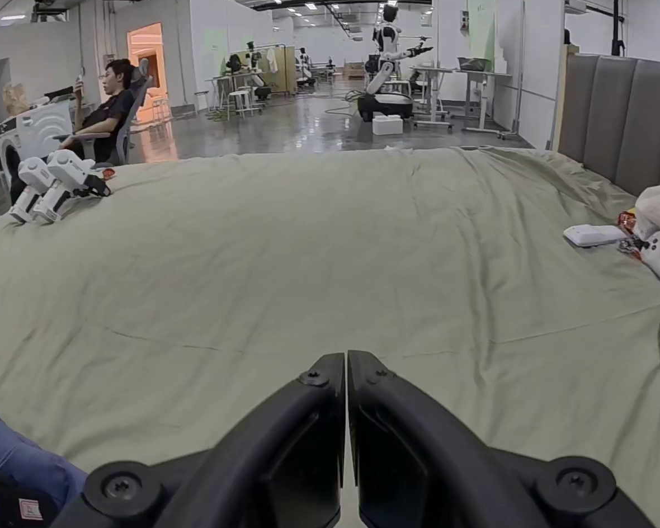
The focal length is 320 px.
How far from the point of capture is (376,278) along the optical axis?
42.2cm

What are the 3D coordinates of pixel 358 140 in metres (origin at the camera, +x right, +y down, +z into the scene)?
(0.284, -1.263, 3.086)

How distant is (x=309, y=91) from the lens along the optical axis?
5.846m

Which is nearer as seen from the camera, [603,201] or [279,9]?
[603,201]

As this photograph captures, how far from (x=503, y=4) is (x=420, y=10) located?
3.237m

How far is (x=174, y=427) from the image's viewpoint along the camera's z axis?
9.85 inches

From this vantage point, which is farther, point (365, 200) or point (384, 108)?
point (384, 108)

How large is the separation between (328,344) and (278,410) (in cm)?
26.9

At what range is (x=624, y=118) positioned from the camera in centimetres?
50.1

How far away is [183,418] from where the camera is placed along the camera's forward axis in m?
0.259

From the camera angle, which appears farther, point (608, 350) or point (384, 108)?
point (384, 108)

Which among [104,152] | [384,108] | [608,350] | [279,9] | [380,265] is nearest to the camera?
[608,350]

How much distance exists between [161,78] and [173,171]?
6723 mm

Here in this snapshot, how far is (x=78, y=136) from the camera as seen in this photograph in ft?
4.017

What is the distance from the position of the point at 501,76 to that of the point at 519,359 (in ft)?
12.905

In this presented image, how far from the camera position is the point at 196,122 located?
198.08 inches

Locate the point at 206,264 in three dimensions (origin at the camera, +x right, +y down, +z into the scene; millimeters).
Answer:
(-191, 5, 469)

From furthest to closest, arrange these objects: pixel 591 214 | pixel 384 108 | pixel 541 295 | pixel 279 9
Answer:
pixel 279 9, pixel 384 108, pixel 591 214, pixel 541 295

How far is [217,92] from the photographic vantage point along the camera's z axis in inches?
221.40

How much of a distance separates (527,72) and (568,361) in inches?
129.22

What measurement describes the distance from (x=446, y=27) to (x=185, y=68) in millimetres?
5202

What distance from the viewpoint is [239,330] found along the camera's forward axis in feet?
1.168

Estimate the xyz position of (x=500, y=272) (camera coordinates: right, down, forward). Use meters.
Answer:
(0.237, 0.017, 0.403)
